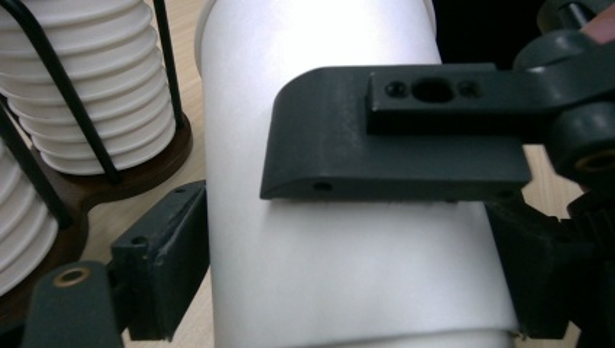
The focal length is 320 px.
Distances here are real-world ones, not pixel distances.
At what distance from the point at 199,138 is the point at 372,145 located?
0.762 feet

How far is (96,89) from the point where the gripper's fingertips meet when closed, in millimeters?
140

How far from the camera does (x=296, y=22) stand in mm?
72

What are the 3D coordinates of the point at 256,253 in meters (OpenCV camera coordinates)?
(-0.010, 0.016, 0.063)

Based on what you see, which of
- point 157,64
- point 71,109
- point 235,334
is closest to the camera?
point 235,334

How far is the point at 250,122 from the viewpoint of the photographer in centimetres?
7.0

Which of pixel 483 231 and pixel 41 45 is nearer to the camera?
pixel 483 231

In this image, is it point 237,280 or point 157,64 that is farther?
point 157,64

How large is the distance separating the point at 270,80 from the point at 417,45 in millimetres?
37

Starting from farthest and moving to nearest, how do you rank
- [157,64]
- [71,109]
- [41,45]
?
[157,64], [71,109], [41,45]

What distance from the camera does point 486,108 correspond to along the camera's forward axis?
0.044m

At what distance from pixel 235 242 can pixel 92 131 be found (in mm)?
153

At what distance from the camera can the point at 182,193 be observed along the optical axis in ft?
0.288

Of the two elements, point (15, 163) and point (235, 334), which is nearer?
point (235, 334)

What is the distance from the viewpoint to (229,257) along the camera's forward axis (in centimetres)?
6.8

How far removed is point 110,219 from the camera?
7.83 inches

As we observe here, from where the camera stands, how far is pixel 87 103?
0.544ft

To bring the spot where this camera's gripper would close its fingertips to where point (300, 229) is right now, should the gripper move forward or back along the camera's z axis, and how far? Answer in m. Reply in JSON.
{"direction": "back", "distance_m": 0.054}

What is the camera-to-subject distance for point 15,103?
164 millimetres

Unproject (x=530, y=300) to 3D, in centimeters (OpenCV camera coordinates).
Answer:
(4.7, 2.7, 6.5)

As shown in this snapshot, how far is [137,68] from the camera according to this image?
17.6cm

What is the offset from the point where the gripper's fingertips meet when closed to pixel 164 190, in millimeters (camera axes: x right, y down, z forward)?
(-109, 4, 104)

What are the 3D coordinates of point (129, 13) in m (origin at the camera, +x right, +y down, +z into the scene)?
(-0.092, -0.083, 0.162)

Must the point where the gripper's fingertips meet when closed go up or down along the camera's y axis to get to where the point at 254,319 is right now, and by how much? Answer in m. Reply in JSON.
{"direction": "down", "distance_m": 0.021}

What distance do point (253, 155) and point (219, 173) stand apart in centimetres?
1.2

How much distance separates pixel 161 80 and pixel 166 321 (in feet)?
0.576

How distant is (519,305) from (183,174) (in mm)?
213
